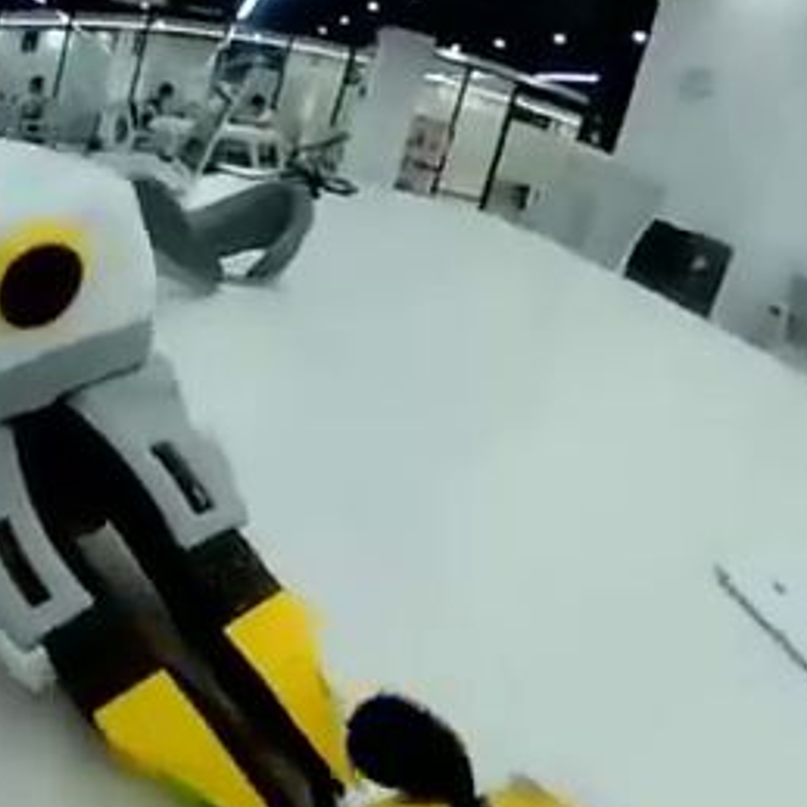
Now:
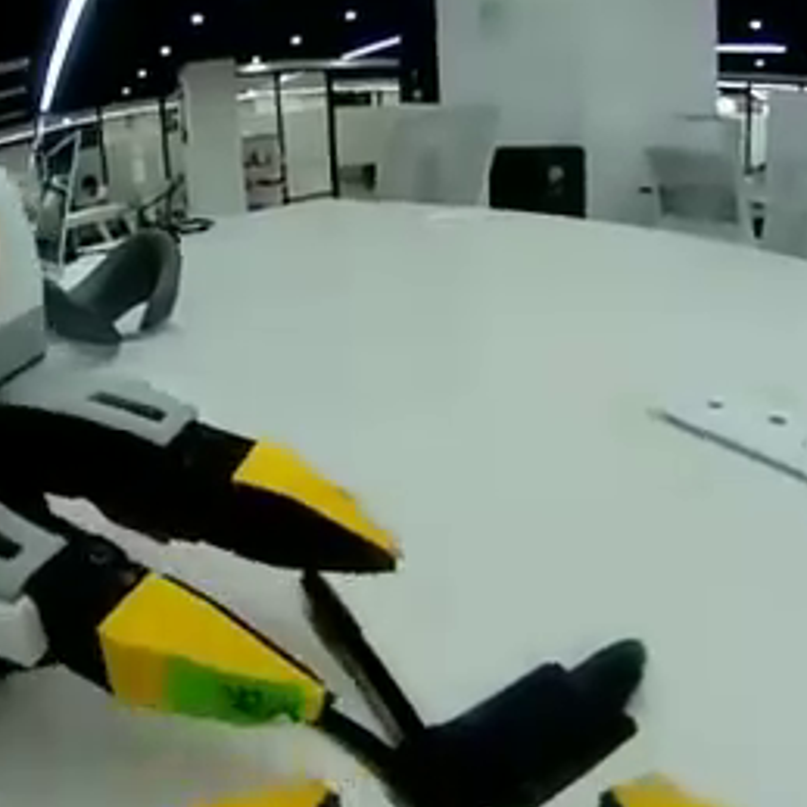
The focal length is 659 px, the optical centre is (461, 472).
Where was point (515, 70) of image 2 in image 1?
[696, 150]
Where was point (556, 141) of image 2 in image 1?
[710, 233]
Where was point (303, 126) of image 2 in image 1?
[476, 126]
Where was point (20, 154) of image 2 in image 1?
[202, 49]
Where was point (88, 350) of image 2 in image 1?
[188, 281]
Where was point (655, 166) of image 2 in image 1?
[794, 292]
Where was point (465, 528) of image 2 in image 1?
[489, 638]
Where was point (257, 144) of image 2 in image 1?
[427, 126]
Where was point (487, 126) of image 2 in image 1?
[651, 196]
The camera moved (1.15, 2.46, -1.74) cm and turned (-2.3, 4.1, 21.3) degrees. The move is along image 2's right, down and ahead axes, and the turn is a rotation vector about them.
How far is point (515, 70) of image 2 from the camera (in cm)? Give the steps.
Match in image 1: (696, 150)
Lens distortion: too large to triangulate
Estimated depth ~ 252.8 cm
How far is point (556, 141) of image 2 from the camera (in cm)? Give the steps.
Match in image 1: (710, 233)
Lens distortion: too large to triangulate
Estimated depth ~ 253.9 cm
